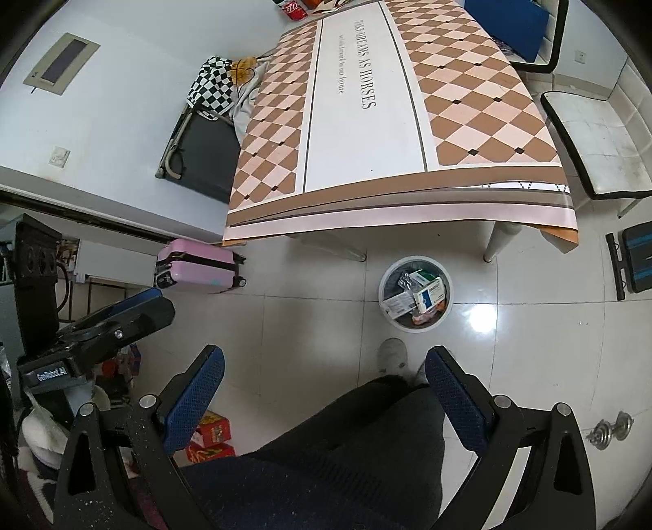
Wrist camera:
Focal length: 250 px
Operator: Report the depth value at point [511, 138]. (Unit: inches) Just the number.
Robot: 10.8
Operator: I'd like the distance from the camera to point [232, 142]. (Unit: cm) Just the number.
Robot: 113.9
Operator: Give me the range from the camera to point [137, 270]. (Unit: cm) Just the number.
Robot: 189.9
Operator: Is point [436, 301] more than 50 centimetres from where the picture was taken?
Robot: yes
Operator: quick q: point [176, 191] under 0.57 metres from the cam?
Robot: no
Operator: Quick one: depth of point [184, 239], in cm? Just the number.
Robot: 116.8
